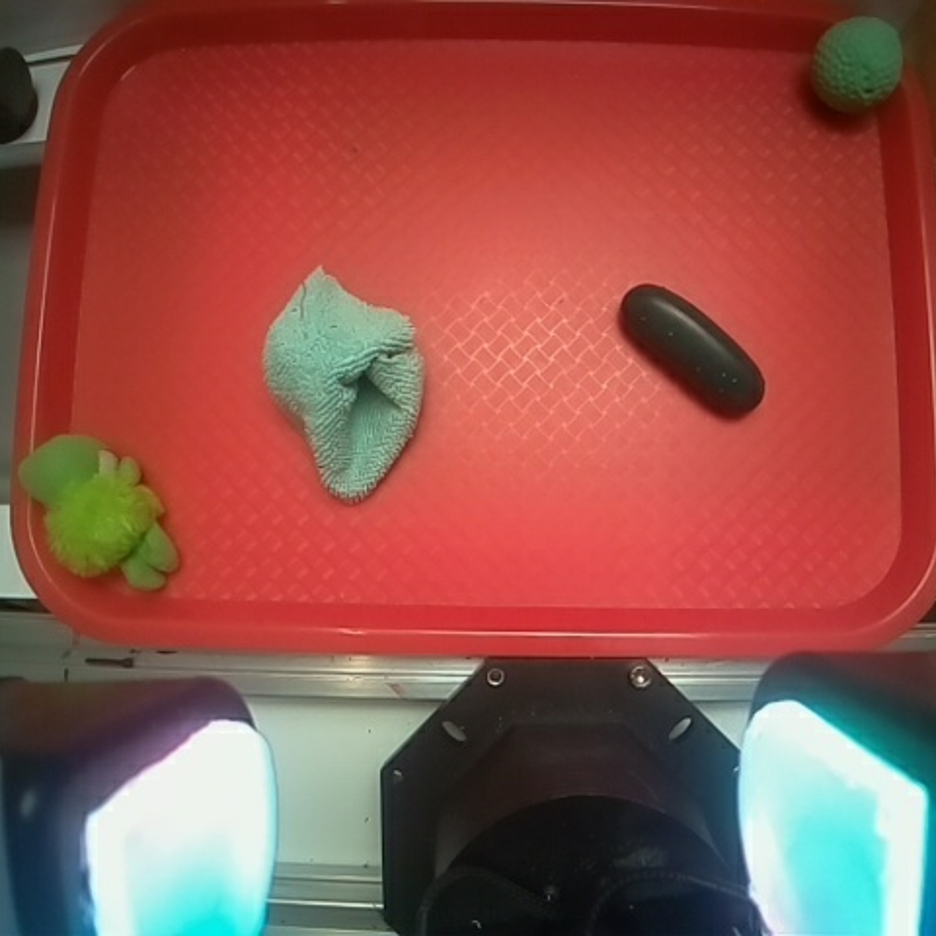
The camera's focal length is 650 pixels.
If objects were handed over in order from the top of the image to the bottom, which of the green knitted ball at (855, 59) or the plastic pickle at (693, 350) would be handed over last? the plastic pickle
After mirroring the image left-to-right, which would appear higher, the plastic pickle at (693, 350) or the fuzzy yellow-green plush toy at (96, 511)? the plastic pickle
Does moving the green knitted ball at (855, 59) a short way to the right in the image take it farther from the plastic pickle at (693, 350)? yes
